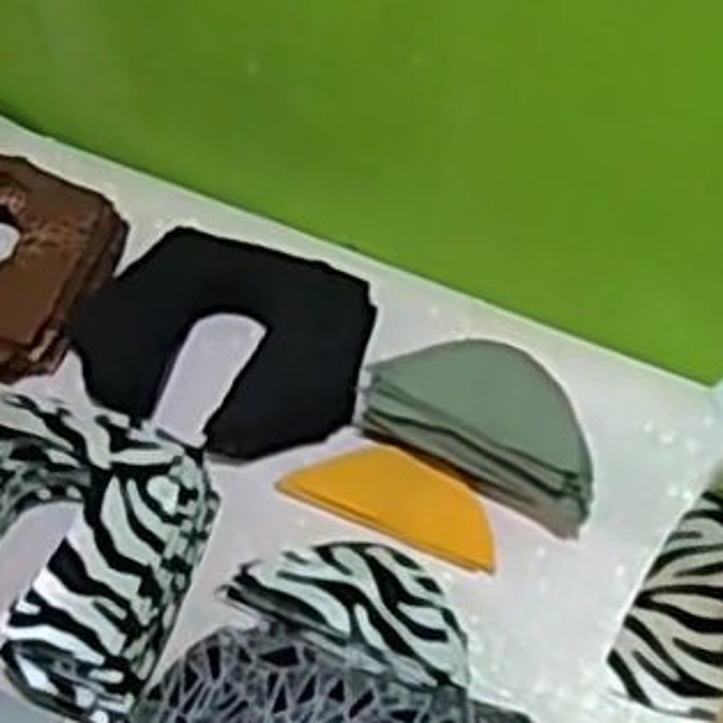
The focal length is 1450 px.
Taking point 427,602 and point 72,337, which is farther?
point 72,337

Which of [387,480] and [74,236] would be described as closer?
[387,480]

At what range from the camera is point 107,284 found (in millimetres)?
825

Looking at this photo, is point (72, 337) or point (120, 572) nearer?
point (120, 572)

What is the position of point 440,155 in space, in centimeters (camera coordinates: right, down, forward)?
(4.2, -10.9, 76.5)

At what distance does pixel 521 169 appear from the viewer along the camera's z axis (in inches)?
29.18

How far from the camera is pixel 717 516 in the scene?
0.707m

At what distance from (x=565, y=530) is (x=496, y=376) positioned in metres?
0.080

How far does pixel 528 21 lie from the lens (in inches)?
26.43

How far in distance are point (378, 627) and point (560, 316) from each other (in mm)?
221

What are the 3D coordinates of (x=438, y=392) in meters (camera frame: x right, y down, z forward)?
(0.038, 0.015, 0.725)

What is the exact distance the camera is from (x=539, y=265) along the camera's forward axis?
0.786m

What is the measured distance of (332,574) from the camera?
682mm

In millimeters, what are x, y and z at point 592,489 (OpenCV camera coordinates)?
(112, 62, 721)

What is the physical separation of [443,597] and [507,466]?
2.78 inches

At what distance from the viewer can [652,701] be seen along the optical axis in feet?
2.117

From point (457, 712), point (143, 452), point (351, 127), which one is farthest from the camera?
point (351, 127)

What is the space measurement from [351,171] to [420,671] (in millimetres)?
295

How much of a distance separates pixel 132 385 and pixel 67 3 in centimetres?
23.9

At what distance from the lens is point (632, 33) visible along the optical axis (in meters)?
0.654

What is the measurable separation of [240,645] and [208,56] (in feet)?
1.122

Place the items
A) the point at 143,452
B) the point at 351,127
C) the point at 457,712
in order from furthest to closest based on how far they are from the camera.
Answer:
the point at 351,127 > the point at 143,452 > the point at 457,712

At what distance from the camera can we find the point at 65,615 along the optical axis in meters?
0.642
